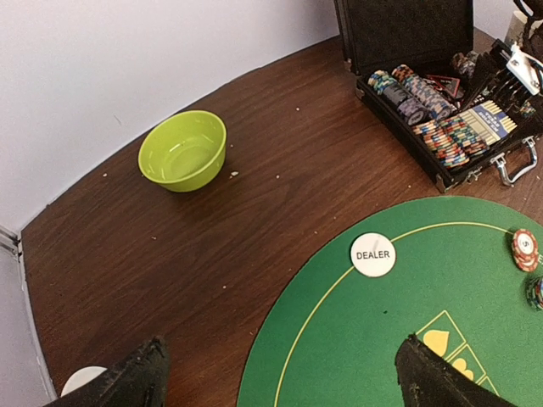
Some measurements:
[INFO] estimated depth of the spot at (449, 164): 11.5 inches
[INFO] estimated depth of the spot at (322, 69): 17.4 inches
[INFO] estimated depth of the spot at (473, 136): 11.7 inches
